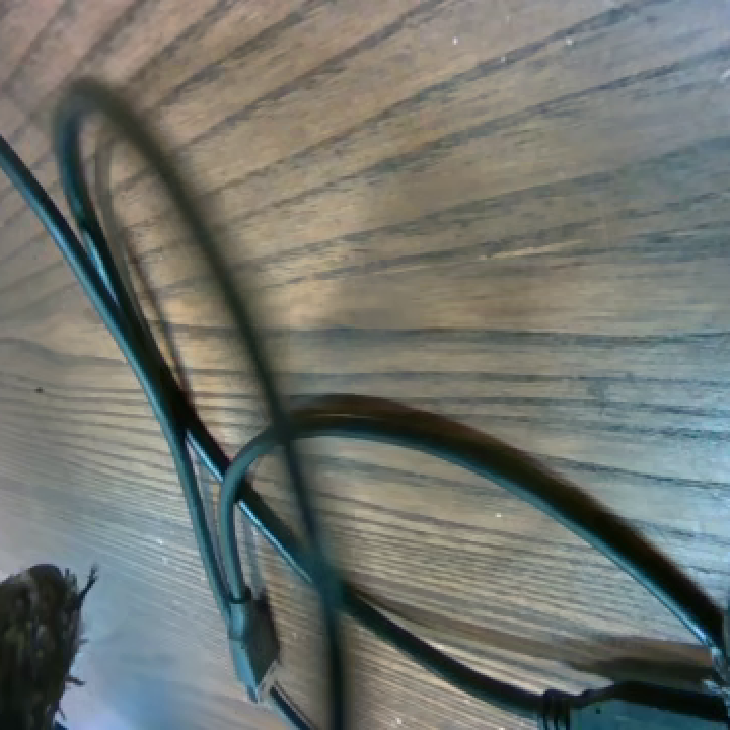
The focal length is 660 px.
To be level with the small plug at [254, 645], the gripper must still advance 7.5cm.
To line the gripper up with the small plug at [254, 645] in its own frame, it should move 5.0cm left and 9.2cm down.
